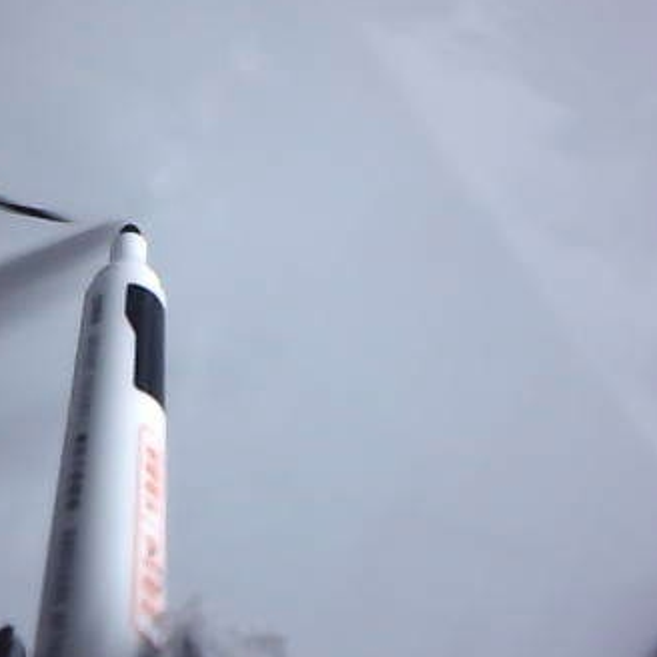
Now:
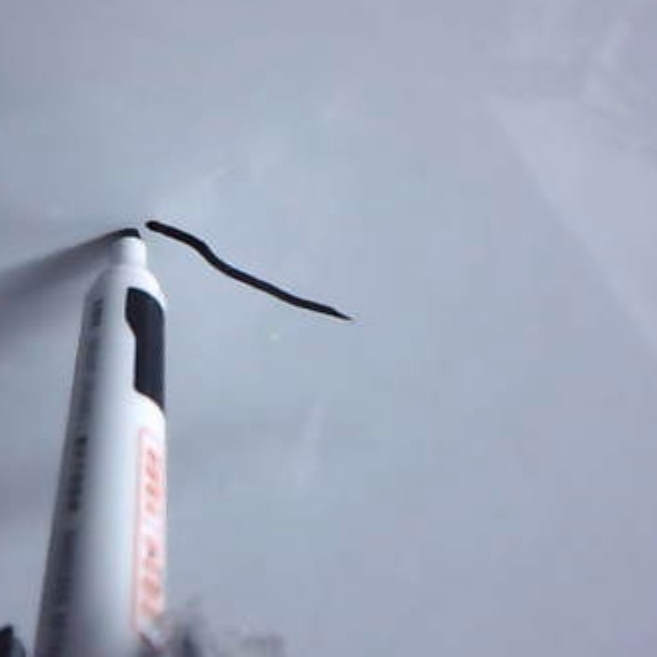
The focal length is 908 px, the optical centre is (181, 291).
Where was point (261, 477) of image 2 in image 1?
[32, 391]
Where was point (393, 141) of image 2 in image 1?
[103, 48]
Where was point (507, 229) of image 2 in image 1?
[221, 130]
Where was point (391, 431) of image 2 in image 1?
hidden
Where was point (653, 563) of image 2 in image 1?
[398, 440]
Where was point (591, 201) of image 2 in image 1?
[293, 98]
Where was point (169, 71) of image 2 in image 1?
out of view
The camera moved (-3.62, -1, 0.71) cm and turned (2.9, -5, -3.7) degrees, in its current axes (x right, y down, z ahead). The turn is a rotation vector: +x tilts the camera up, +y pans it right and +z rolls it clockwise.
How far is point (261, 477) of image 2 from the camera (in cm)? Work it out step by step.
Same point in image 1: (32, 391)
Lens distortion: small
Without the rotation = (32, 391) rotated by (-2.9, 5, 3.7) degrees = (104, 429)
Disparity in x = 104 - 261 = -157 px
Pixels from centre = 104 - 181 = -77 px
Depth = (focal length * move right - pixels from centre * move ahead) / disparity = (908 * (-3.62) - (-77) * 0.71) / (-157) = (-3286.96 - (-54.67)) / (-157) = -3232.29 / (-157) = 20.6 cm
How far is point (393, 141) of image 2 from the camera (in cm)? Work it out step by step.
Same point in image 1: (103, 48)
Lens distortion: small
Without the rotation = (103, 48) rotated by (-2.9, 5, 3.7) degrees = (197, 95)
Disparity in x = 197 - 393 = -196 px
Pixels from centre = 197 - 181 = 16 px
Depth = (focal length * move right - pixels from centre * move ahead) / disparity = (908 * (-3.62) - 16 * 0.71) / (-196) = (-3286.96 - 11.36) / (-196) = -3298.32 / (-196) = 16.8 cm
